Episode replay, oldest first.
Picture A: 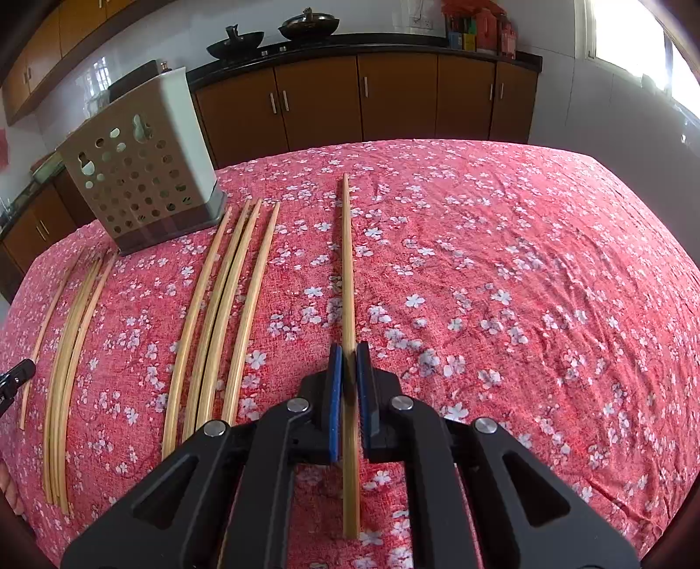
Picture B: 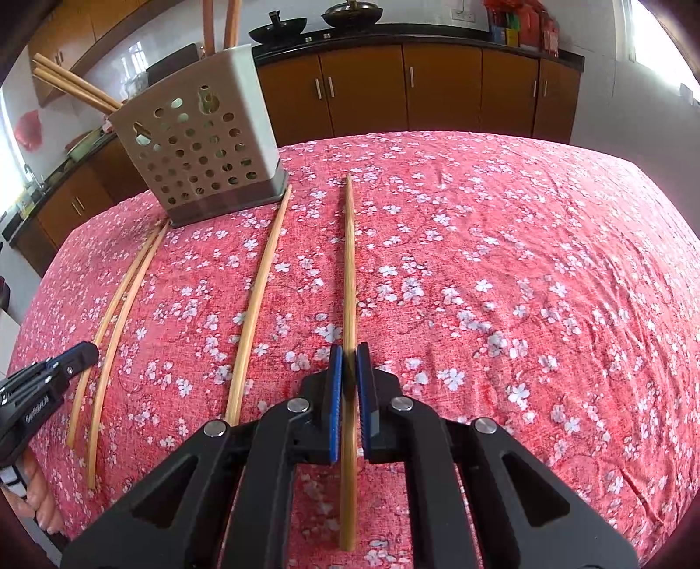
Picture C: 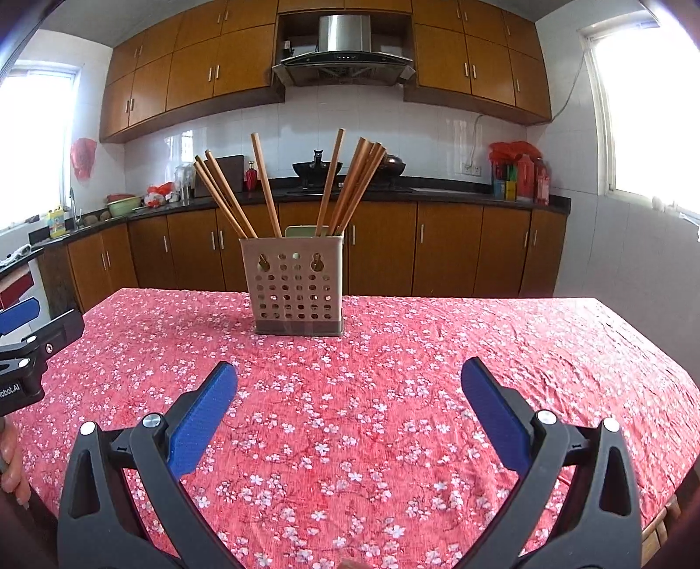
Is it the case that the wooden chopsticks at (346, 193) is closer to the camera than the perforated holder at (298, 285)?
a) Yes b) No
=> a)
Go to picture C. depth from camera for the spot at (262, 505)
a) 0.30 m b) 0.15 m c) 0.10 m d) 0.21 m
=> b)
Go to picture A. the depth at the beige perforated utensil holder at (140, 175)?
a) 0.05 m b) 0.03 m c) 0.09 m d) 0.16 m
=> d)
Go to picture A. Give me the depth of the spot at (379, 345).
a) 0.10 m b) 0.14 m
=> b)
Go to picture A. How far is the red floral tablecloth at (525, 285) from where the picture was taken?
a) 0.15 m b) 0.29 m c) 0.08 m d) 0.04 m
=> a)
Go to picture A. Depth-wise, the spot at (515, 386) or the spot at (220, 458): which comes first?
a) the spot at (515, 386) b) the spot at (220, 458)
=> b)
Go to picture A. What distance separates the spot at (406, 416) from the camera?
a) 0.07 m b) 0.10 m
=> a)
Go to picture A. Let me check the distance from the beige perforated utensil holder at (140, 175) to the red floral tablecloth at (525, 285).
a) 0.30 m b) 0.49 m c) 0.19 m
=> a)
